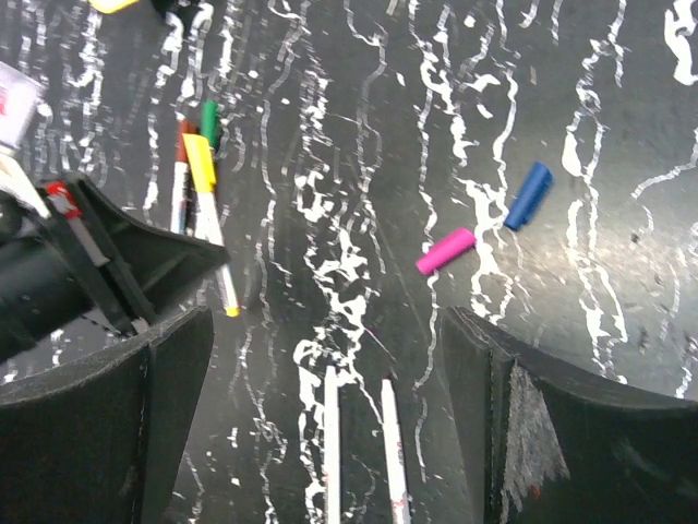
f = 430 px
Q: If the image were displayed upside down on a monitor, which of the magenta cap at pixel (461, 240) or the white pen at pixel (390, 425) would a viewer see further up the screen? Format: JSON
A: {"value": "the white pen"}
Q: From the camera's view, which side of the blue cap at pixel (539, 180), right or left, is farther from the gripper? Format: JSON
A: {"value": "right"}
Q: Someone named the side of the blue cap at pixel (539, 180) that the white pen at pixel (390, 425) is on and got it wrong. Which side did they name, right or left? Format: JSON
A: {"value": "right"}
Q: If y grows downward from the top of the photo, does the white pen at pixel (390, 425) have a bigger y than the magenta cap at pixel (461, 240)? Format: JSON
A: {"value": "yes"}
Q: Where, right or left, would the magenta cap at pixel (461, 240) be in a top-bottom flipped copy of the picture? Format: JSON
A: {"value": "right"}
